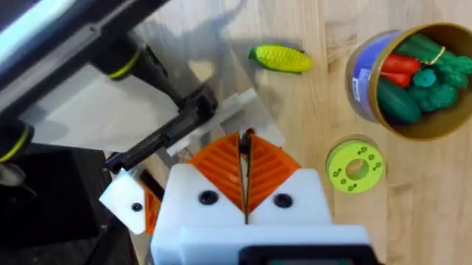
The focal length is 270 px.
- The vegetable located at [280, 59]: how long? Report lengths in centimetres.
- about 8.9 cm
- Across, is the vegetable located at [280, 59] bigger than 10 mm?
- yes
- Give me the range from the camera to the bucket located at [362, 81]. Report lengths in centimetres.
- about 34.2 cm
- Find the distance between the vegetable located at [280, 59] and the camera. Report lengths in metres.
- about 0.362 m
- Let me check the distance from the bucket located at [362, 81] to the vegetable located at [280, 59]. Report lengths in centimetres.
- about 10.8 cm
